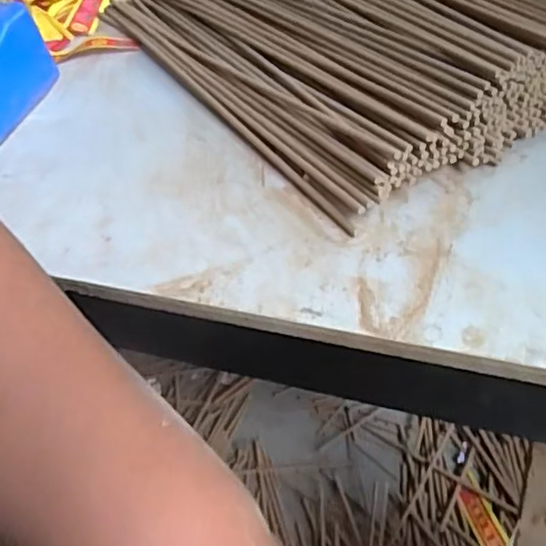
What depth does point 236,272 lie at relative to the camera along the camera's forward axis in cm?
25.8

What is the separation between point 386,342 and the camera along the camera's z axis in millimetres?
224

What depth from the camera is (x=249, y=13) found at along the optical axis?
37.6 cm

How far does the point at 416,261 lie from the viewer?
9.55 inches

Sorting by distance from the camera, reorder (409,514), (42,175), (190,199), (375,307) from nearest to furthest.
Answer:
1. (375,307)
2. (190,199)
3. (42,175)
4. (409,514)

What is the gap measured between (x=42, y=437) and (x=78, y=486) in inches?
0.71

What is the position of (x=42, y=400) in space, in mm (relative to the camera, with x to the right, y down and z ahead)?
(-68, 36, 207)

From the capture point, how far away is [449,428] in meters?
0.660

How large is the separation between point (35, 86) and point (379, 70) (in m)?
0.214

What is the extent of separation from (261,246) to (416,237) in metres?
0.065

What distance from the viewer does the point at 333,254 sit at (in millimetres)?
254

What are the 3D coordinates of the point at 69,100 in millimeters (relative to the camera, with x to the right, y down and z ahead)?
(-121, -107, 382)

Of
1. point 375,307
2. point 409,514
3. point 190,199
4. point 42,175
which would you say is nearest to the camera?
point 375,307

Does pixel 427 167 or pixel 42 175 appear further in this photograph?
pixel 42 175

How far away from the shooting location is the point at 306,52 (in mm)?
325

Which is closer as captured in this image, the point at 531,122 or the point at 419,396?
the point at 531,122

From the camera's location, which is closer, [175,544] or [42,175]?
[175,544]

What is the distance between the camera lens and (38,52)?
38.7 centimetres

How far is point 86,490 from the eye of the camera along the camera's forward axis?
203 mm

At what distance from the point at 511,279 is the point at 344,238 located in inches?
2.75

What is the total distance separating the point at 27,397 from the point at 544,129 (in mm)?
239

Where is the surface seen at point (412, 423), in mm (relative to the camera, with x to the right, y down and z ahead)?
(152, 155, 673)
